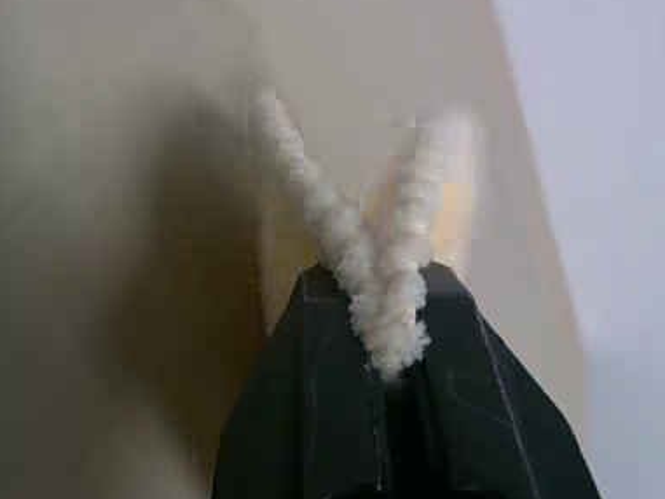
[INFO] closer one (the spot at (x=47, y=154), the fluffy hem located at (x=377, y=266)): The fluffy hem located at (x=377, y=266)
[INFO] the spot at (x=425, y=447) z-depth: 6 centimetres
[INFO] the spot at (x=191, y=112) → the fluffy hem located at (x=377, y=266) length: 9 centimetres
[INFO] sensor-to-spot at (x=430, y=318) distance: 7 centimetres
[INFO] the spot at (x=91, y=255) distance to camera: 12 centimetres
